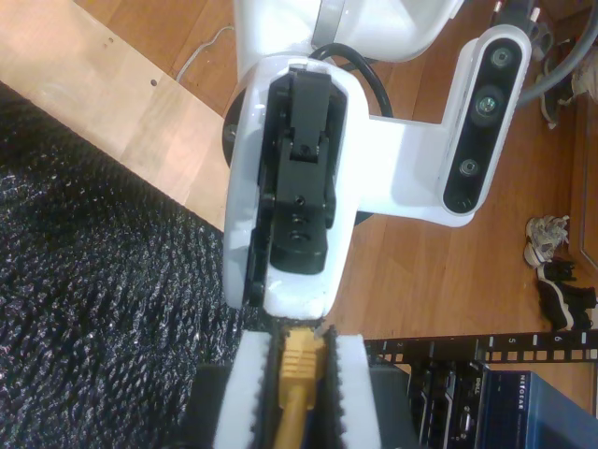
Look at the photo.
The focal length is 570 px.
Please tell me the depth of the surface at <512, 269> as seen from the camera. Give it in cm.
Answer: I'd estimate 301.5 centimetres.
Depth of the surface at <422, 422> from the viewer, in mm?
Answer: Estimated at 574 millimetres.
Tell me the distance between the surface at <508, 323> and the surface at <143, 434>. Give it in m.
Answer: 2.719 metres or so.
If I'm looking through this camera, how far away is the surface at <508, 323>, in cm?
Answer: Its depth is about 291.2 centimetres.
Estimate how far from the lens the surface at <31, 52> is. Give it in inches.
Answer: Its depth is about 23.4 inches.
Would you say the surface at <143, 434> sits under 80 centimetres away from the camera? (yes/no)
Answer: Yes.
